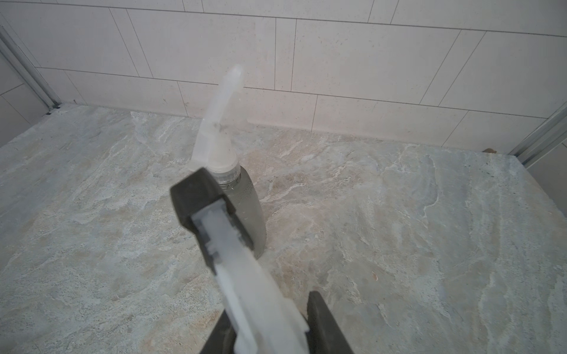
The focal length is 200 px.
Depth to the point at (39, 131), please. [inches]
The camera is 18.3 inches from the point at (39, 131).
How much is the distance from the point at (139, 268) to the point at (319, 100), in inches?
It comes to 17.1 inches.
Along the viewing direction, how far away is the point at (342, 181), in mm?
Roughly 382 millimetres from the viewpoint.
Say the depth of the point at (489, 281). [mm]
I'd say 275 millimetres.
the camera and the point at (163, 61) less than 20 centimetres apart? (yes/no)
no
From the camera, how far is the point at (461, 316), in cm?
I'd say 25.0 centimetres.
